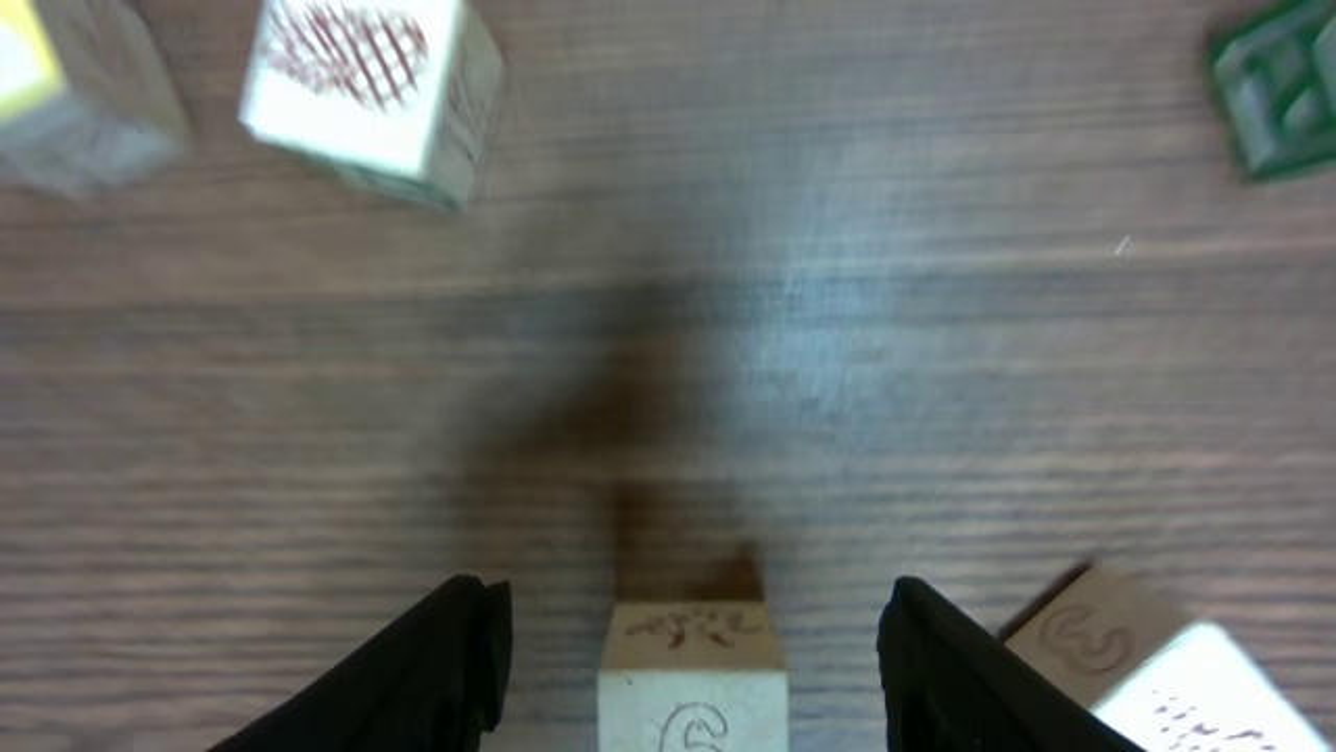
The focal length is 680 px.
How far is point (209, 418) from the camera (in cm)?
13.9
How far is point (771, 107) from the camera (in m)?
0.134
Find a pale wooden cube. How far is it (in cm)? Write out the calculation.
Location: (694, 675)
Edges: (600, 676), (785, 676)
Span in the image = 785 - 600 = 185 px
True span ~ 2.9 cm
Distance from the camera = focal length * true span / span in the image = 680 * 2.9 / 185 = 10.7 cm
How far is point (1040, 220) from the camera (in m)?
0.133
